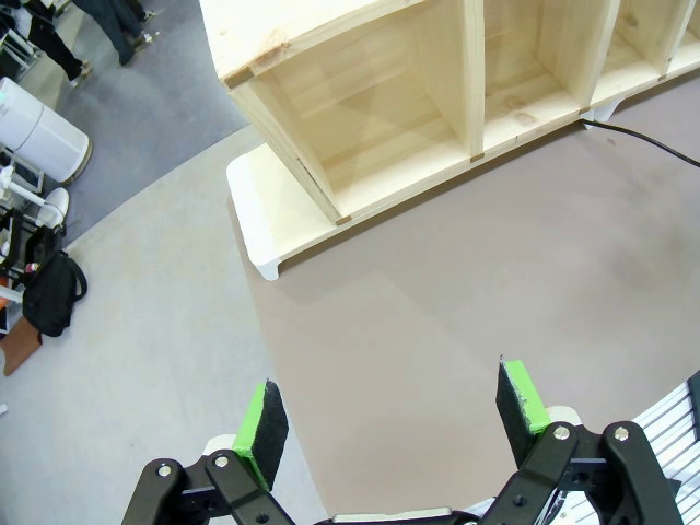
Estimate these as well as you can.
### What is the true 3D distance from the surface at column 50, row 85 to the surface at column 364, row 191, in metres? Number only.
4.01

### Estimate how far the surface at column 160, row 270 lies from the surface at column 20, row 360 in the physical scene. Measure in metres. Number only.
1.33

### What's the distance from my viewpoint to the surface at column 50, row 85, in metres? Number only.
2.73

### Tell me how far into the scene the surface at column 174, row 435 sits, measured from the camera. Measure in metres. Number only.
1.45

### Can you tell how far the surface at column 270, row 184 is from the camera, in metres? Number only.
0.56

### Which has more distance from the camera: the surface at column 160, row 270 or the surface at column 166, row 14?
surface at column 166, row 14

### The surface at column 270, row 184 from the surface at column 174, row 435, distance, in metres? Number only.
1.36

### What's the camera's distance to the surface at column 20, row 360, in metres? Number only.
1.81

